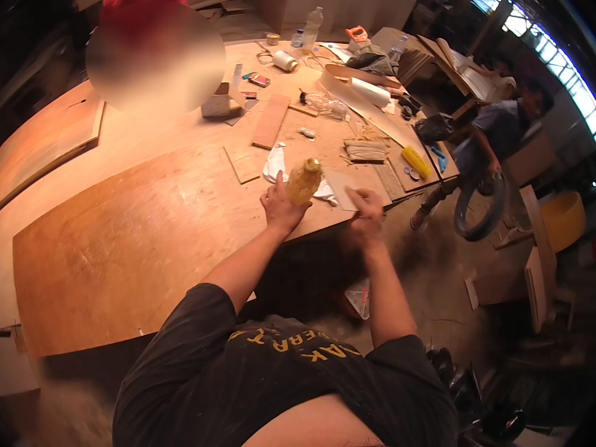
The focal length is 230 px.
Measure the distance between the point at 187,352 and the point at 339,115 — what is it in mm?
1051

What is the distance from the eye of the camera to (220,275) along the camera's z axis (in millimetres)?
374

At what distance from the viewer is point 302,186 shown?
528 millimetres

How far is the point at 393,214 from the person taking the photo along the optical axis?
1.785 metres

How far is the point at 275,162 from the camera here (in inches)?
32.75

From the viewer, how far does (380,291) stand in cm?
43.6

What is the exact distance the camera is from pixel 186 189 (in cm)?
71.3

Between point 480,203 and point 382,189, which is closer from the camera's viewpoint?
point 382,189

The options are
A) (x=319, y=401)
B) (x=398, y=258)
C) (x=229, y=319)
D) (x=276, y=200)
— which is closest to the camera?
(x=319, y=401)

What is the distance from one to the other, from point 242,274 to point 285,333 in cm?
14.6

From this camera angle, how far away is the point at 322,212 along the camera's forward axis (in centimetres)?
79.9

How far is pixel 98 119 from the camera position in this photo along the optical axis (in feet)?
2.227

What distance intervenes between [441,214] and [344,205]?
2004 millimetres

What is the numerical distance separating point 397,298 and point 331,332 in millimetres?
1175

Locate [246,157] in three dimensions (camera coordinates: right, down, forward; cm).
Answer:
(-18.8, -24.3, 80.6)

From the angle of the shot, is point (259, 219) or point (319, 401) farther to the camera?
point (259, 219)

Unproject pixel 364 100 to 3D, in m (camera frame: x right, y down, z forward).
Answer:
(0.334, -0.611, 0.989)

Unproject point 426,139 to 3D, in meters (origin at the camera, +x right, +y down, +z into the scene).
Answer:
(0.701, -0.452, 1.044)

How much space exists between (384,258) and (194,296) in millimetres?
384

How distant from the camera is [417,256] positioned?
1.802 metres

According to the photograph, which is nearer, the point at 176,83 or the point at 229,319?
the point at 229,319

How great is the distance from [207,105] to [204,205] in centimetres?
41.6

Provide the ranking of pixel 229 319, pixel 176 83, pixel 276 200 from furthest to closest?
pixel 176 83
pixel 276 200
pixel 229 319
